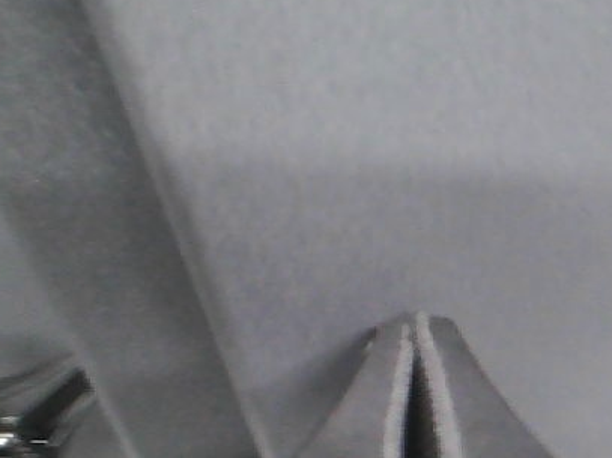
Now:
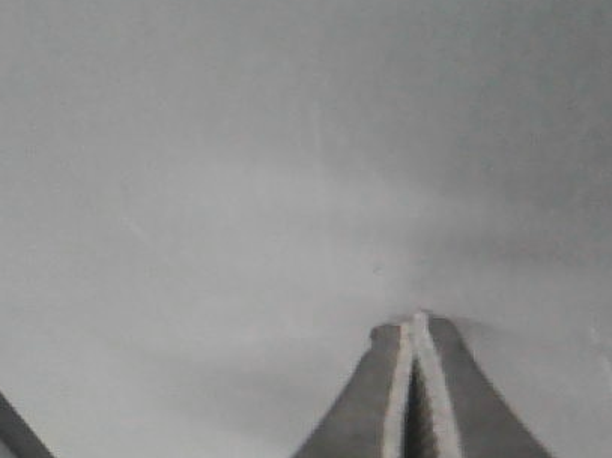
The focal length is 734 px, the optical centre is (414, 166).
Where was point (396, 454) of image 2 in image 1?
on the gripper
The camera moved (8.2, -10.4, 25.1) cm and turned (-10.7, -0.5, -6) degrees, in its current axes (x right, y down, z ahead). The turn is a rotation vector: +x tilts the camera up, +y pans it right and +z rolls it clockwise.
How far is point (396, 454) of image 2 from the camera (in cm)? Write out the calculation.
Match in image 1: it moves with the camera, so can't triangulate
Estimated depth ≈ 7.8 cm
